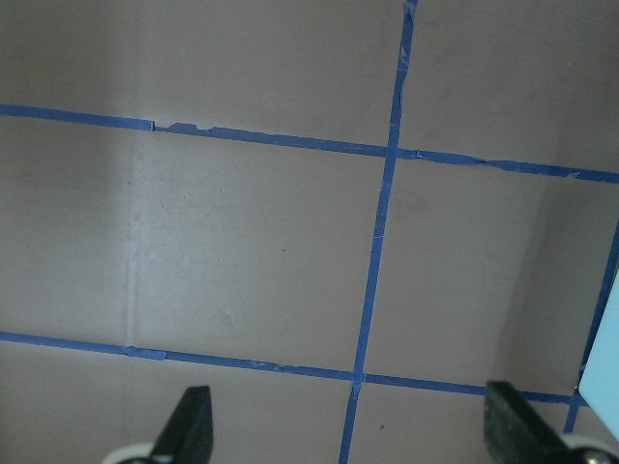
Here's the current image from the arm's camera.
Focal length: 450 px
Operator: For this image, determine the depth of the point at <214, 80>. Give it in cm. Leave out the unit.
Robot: 42.4
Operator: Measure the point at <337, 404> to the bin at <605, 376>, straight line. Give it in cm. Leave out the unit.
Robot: 26.9
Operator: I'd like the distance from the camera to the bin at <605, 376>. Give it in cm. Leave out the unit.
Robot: 43.2
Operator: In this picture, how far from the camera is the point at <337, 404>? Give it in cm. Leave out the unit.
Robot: 48.6
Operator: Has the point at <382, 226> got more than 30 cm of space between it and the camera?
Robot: yes
